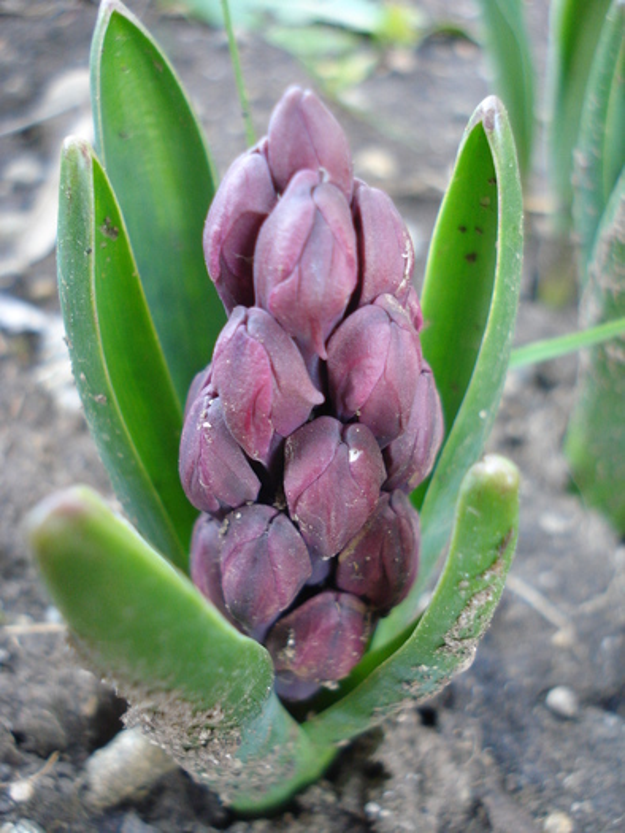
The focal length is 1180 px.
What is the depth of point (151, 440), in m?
0.183
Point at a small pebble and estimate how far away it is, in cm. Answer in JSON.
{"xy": [124, 770], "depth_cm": 19.4}
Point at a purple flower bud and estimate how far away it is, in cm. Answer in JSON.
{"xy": [306, 261], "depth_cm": 14.3}
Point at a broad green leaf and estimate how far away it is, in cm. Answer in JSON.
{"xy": [465, 321], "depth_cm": 18.2}
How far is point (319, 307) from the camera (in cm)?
14.6
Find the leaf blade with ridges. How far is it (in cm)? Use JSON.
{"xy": [118, 356], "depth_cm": 17.5}
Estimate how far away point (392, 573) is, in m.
0.169
